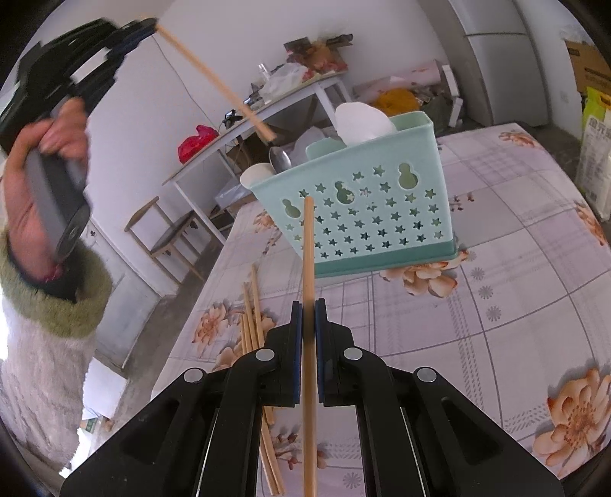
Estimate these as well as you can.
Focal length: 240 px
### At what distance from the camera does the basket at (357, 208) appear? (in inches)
8.3

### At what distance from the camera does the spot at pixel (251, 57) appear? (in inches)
62.3

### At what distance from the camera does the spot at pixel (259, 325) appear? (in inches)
11.0

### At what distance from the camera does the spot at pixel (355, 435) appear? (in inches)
5.4

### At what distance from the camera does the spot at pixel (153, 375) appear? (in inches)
41.8

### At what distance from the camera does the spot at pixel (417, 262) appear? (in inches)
9.1

